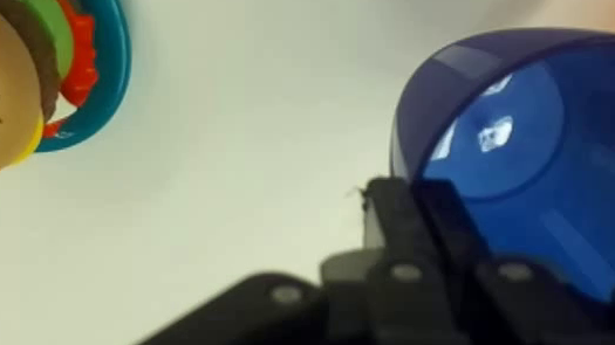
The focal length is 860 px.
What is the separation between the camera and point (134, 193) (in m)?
0.341

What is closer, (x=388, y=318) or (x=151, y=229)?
(x=388, y=318)

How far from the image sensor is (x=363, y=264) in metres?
0.143

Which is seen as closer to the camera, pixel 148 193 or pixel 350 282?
pixel 350 282

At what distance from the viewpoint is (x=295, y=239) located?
34.1 cm

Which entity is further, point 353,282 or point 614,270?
point 614,270

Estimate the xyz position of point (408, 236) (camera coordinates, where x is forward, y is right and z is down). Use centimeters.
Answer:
(14.4, 1.6, 1.0)

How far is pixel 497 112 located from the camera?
0.770ft

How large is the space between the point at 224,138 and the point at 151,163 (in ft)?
0.107

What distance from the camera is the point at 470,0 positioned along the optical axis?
28.1cm

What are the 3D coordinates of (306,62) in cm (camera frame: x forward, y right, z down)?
(30.0, -0.1, -3.9)

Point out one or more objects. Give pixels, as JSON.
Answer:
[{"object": "blue cup", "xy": [608, 160]}]

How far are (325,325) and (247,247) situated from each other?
22.6cm

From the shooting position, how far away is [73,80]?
288mm

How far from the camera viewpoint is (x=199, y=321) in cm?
11.6

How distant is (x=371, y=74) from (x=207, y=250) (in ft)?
0.345

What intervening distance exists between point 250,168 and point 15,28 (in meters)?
0.107

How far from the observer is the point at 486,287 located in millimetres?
129
